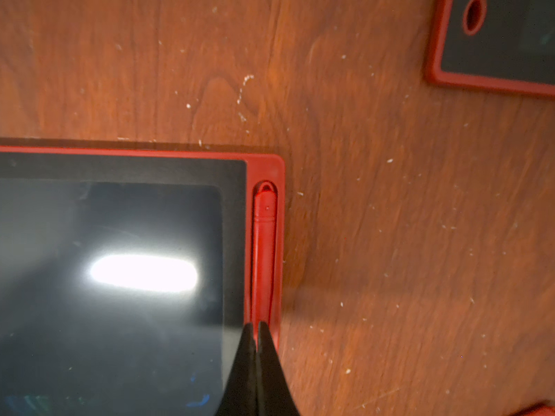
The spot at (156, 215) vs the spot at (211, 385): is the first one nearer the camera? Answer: Yep
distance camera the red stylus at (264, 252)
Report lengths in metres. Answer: The depth is 0.097 m.
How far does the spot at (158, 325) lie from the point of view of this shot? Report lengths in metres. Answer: The camera is 0.102 m from the spot at (158, 325).
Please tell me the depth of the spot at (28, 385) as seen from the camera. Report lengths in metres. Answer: That's 0.103 m.
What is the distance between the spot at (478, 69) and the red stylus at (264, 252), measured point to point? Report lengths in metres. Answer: Approximately 0.102 m.
